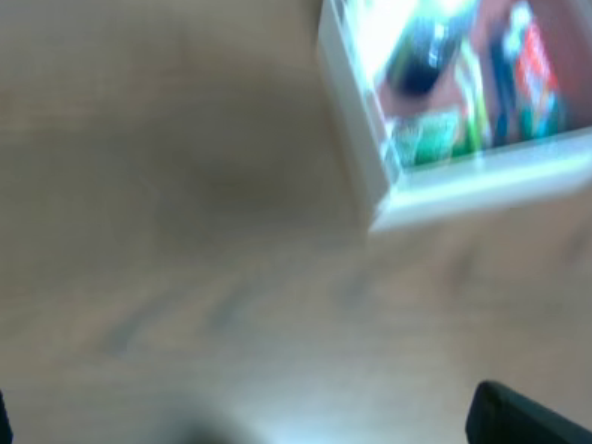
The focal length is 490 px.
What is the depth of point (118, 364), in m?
0.41
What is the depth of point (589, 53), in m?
0.37
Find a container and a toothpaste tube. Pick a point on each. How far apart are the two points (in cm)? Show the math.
Container: at (540, 169), depth ~ 36.3 cm
Toothpaste tube: at (540, 103), depth ~ 42.5 cm
Difference in the image plane ~ 7.8 cm
Depth difference = 42.5 - 36.3 = 6.2 cm
Straight-line distance = sqrt(difference in the image plane**2 + depth difference**2) = sqrt(7.8**2 + 6.2**2) = 10.0 cm
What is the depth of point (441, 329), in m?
0.40
